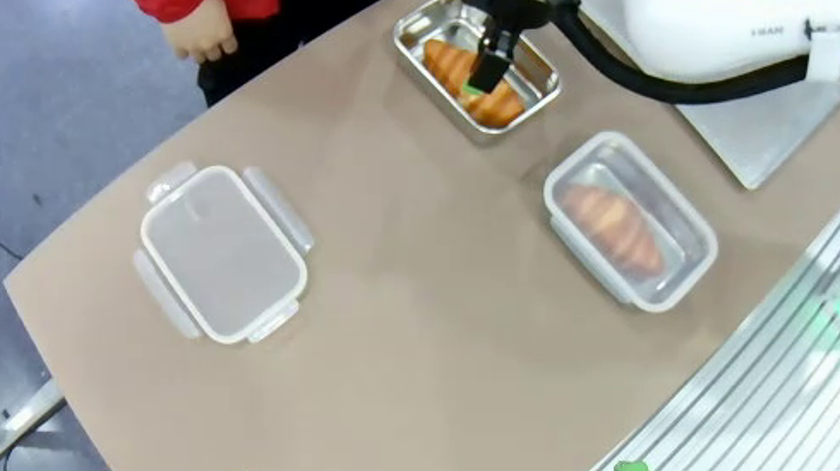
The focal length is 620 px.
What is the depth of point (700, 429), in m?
0.813
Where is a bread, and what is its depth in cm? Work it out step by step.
Pixel: (612, 221)
Edge pixels: (575, 185), (661, 271)
Apparent span = sqrt((661 - 575)**2 + (271 - 185)**2) = 122 px
Actual span ~ 14.0 cm
Depth = focal length * actual span / apparent span = 620 * 14.0 / 122 = 71.1 cm
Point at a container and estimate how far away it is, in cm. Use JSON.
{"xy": [609, 165], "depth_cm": 69.5}
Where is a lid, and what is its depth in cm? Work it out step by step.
Pixel: (213, 238)
Edge pixels: (175, 291), (271, 219)
Apparent span = sqrt((271 - 175)**2 + (291 - 219)**2) = 120 px
Actual span ~ 13.2 cm
Depth = focal length * actual span / apparent span = 620 * 13.2 / 120 = 68.2 cm
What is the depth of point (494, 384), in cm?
65.3
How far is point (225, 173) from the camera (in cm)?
66.2
